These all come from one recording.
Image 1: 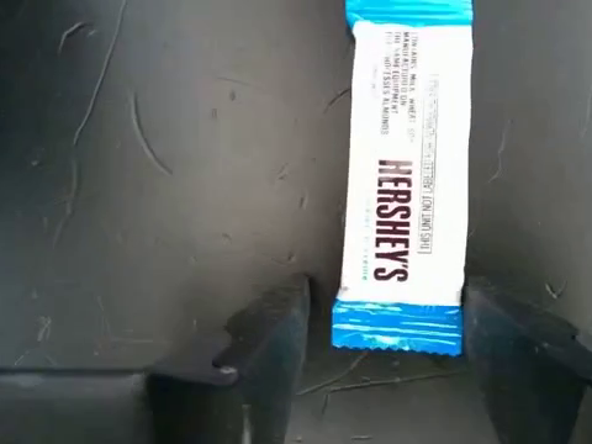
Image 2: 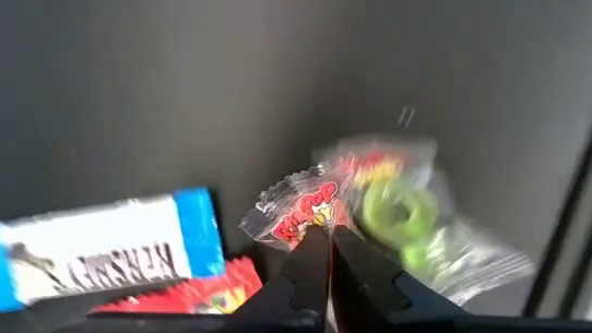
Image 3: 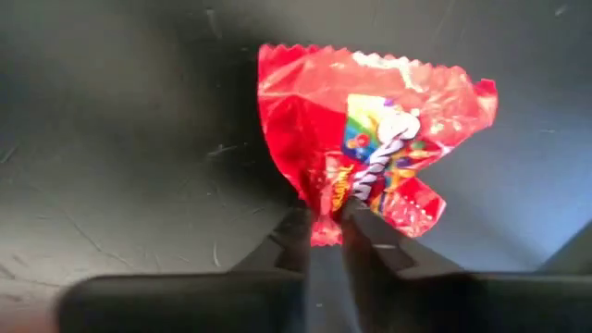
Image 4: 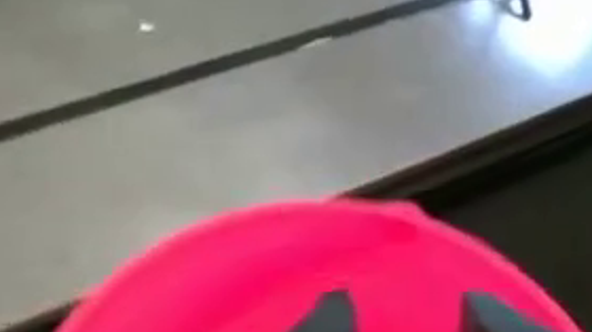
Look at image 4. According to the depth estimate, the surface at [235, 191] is 1517 mm from the camera.
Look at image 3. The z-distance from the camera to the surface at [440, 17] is 98 mm.
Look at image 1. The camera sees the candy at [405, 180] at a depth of 97 mm.
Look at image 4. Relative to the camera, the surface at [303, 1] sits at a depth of 2123 mm.
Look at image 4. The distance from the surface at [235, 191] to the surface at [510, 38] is 1003 mm.
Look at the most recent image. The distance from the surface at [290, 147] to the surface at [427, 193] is 1276 mm.
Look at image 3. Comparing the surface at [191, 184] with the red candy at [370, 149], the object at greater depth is the surface at [191, 184].
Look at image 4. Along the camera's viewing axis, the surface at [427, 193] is 358 mm out.
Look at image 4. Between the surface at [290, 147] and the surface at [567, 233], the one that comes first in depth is the surface at [567, 233].
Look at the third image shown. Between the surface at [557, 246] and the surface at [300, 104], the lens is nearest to the surface at [300, 104].
